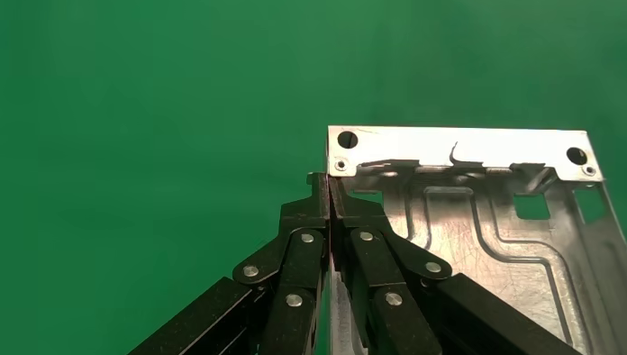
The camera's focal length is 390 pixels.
1. In the actual world, the surface at <508, 279> is how far from the surface at <576, 58>?
A. 56.5 inches
B. 9.0 inches
C. 30.7 inches
D. 16.6 inches
B
2. Tell me the distance from the camera to the surface at <281, 336>.
A. 8.8 inches
B. 3.1 inches
C. 14.7 inches
D. 5.2 inches
B
3. How far from the camera would you say the surface at <308, 256> is?
A. 8.0 inches
B. 4.2 inches
B
4. By how much does the camera's distance to the surface at <576, 58> exceed its distance to the surface at <527, 142>?
A. 1.2 inches
B. 2.5 inches
C. 5.4 inches
C
5. What's the distance from my viewpoint to the plate seen at <499, 233>?
A. 6.5 inches
B. 17.7 inches
C. 10.7 inches
D. 3.9 inches
A
